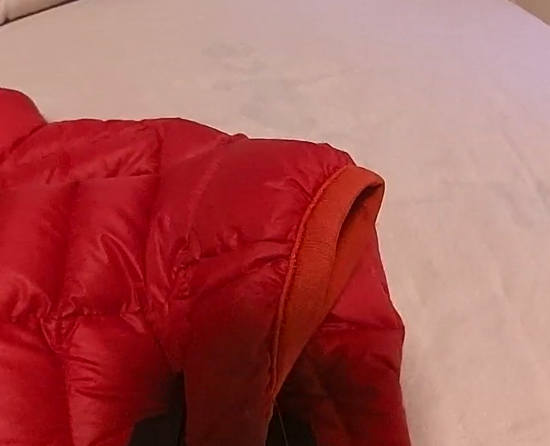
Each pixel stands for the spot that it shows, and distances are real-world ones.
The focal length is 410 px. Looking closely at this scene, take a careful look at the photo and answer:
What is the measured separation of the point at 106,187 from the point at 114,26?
318 millimetres

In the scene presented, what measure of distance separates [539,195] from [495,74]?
14.7 centimetres

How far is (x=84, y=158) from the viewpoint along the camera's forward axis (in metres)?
0.181

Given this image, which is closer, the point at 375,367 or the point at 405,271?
the point at 375,367

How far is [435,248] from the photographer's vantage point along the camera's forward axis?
0.650 ft

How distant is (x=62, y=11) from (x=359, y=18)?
36.1 centimetres

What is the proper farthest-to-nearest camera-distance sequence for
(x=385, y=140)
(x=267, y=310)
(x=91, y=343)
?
(x=385, y=140) > (x=91, y=343) > (x=267, y=310)

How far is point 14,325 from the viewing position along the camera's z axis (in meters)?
0.110

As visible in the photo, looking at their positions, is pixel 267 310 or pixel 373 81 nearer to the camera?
pixel 267 310

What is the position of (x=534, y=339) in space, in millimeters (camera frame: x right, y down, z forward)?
(131, 51, 166)

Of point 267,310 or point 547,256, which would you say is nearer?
point 267,310

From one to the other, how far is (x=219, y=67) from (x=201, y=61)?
0.77 inches

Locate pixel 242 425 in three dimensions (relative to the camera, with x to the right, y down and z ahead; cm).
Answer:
(-0.6, 4.3, 7.8)

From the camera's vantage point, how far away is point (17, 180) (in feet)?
0.581

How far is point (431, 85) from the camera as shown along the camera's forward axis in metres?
0.291

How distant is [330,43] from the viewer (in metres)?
0.327

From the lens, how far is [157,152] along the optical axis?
0.608 feet

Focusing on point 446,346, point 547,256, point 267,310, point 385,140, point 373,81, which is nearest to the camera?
point 267,310

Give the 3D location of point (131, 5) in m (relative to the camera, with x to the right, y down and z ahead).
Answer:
(-0.156, -0.260, 0.406)

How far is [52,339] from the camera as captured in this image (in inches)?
4.38

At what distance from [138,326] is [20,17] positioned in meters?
0.541

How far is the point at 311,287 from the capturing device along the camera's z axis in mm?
90

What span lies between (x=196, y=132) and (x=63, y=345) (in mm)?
119
